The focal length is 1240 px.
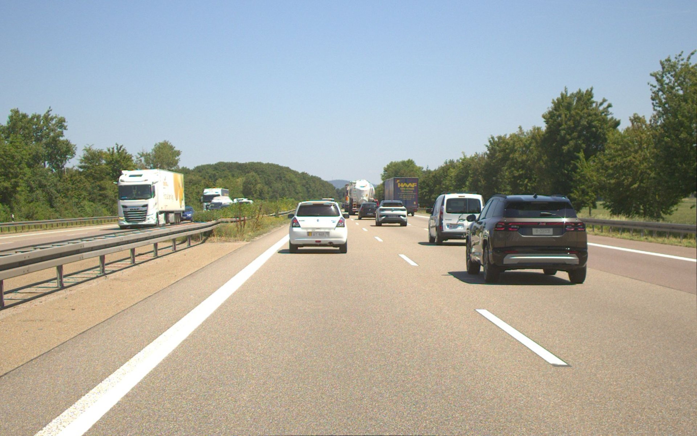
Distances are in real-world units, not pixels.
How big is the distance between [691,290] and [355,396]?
13.4m

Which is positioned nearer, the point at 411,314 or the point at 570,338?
the point at 570,338

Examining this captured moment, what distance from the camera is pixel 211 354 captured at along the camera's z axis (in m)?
12.4

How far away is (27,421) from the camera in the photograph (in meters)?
8.52

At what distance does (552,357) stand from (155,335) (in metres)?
4.56

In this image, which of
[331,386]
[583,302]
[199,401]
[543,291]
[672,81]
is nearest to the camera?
[199,401]

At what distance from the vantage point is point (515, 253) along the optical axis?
21.6m

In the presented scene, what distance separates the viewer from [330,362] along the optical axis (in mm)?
11765

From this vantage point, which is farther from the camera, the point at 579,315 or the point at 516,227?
the point at 516,227

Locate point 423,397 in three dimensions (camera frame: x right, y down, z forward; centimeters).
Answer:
(61, 144, 980)

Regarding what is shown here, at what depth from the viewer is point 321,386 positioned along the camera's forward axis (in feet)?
33.9

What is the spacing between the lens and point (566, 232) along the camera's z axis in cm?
2168

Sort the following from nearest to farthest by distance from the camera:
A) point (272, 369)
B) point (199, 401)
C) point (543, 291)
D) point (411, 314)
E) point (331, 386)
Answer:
point (199, 401)
point (331, 386)
point (272, 369)
point (411, 314)
point (543, 291)

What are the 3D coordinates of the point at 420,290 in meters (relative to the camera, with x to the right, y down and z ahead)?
(1.27, 1.30, 21.20)

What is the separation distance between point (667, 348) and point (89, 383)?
615 centimetres

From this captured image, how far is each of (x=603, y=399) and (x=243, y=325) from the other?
648 centimetres

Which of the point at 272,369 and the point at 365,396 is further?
the point at 272,369

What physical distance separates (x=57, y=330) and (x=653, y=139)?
61763 mm

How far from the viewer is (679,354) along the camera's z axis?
41.4ft

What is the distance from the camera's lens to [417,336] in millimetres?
14148

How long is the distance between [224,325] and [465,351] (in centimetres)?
367

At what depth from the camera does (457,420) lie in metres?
8.73

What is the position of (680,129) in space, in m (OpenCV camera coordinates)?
(16.70, -4.14, 62.06)
